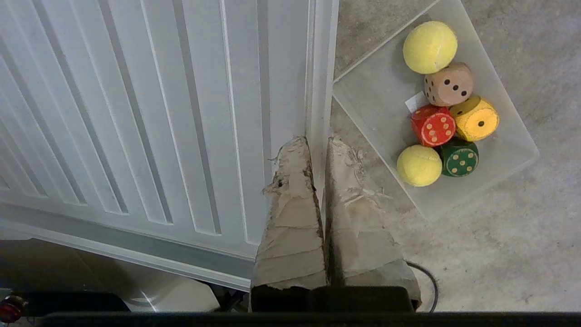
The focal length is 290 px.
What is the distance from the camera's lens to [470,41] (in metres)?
0.412

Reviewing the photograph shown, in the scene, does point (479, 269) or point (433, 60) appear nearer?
point (433, 60)

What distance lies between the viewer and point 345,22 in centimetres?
40.5

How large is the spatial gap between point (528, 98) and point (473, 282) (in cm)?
37.9

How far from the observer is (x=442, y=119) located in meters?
0.403

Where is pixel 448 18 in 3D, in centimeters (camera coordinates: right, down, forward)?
(21.6, -20.4, 40.2)

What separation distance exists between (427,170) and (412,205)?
12.5 centimetres

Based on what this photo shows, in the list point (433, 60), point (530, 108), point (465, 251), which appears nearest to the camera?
point (433, 60)

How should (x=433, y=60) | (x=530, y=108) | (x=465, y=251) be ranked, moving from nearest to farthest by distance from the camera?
(x=433, y=60) < (x=530, y=108) < (x=465, y=251)

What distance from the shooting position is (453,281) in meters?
0.600

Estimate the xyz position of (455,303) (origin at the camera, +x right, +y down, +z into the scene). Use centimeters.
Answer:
(35.1, 29.4, 62.5)

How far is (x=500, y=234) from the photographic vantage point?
0.547m

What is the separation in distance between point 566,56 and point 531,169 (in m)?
0.178

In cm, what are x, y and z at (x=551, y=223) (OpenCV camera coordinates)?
(47.8, 10.6, 53.5)

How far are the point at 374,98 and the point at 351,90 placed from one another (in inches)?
1.51

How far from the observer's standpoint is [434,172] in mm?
426

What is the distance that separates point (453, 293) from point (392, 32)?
21.20 inches

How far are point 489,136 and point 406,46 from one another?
22.3 centimetres

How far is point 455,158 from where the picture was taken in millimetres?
425

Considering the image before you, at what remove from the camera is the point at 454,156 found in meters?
0.423

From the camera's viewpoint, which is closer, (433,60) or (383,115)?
(433,60)

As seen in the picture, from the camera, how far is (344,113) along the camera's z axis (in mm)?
464

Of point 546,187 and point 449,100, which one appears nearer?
point 449,100
